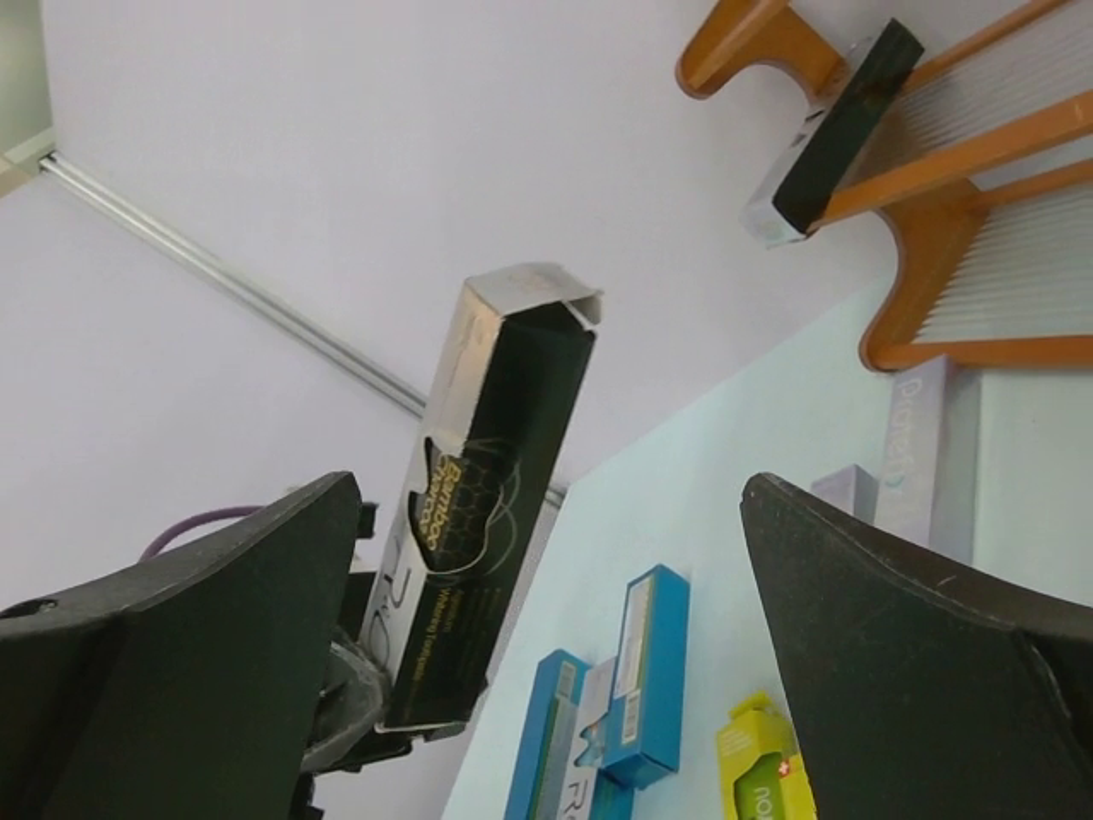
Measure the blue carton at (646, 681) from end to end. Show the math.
Actual size ≈ 19.0 cm
Endpoints: (639, 788), (654, 568)
Size in pixels = sqrt((654 - 639)^2 + (788 - 568)^2) = 221 px
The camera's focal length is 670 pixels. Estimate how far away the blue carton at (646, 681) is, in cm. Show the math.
Distance from the camera = focal length * actual size / size in pixels = 670 * 19.0 / 221 = 57.6 cm
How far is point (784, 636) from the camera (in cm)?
12.5
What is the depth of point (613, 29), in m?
0.596
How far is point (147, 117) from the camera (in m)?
0.841
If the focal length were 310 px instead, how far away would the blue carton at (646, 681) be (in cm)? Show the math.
Distance from the camera = focal length * actual size / size in pixels = 310 * 19.0 / 221 = 26.7 cm
